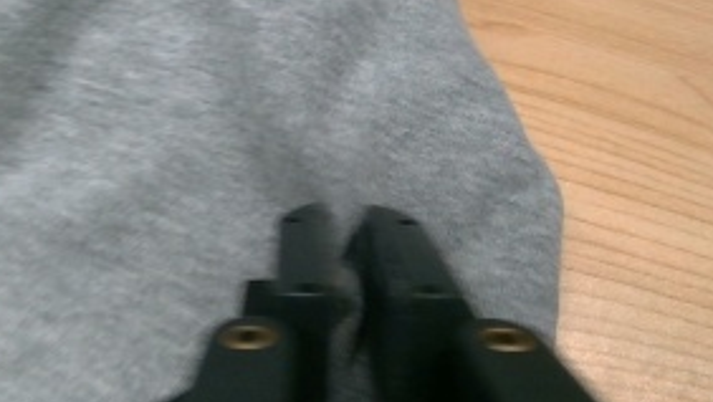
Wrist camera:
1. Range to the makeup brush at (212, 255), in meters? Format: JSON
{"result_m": null}
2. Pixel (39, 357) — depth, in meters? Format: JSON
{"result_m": 0.090}
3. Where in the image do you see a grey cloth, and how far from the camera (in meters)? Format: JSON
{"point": [79, 122], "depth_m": 0.126}
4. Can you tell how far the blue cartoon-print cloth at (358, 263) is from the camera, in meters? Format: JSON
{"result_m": null}
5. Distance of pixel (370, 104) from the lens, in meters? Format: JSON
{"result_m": 0.130}
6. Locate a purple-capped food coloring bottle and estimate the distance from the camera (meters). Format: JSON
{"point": null, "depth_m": null}
